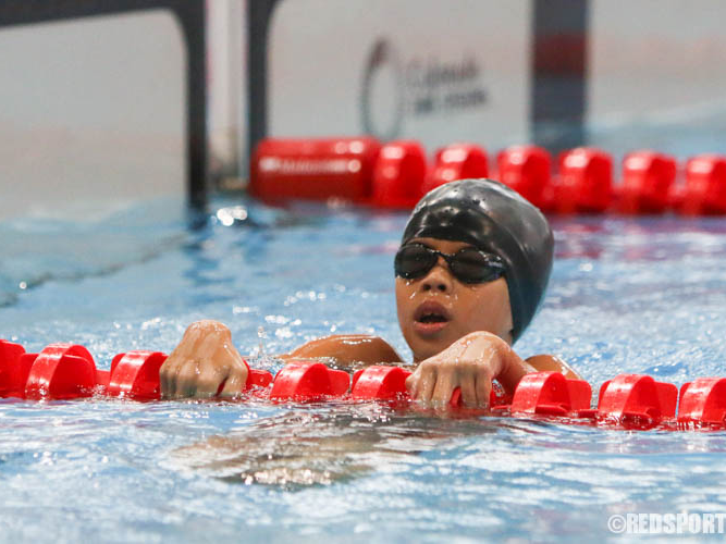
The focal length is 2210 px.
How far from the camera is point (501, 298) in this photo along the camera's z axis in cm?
718

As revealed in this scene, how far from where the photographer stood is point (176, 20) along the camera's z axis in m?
23.2

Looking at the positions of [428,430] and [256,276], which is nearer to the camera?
[428,430]

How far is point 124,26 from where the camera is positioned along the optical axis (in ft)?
67.4

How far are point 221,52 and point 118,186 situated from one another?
536 centimetres

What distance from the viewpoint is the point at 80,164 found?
18914 millimetres

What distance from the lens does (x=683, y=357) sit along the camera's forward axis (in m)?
9.37

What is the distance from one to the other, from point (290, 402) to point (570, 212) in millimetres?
14067

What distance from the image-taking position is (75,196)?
18.7 meters

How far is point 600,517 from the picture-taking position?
4506 millimetres

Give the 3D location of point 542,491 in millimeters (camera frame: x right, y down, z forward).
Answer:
(395, 482, 4854)

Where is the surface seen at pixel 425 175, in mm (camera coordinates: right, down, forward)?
(623, -967, 22154)

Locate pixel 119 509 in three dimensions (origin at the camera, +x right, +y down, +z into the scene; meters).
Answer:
(-0.50, 0.49, 4.55)

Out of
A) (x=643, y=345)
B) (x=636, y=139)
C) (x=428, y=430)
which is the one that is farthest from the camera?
(x=636, y=139)

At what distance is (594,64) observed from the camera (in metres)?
27.0

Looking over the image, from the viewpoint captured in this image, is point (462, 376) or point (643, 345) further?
point (643, 345)

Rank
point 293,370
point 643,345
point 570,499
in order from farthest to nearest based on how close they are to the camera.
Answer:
1. point 643,345
2. point 293,370
3. point 570,499

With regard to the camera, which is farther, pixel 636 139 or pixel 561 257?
pixel 636 139

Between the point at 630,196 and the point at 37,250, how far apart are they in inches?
271

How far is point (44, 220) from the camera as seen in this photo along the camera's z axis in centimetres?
1752

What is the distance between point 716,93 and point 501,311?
67.0 ft

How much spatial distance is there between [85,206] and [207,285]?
6.11 meters

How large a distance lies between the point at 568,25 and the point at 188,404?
21.1m
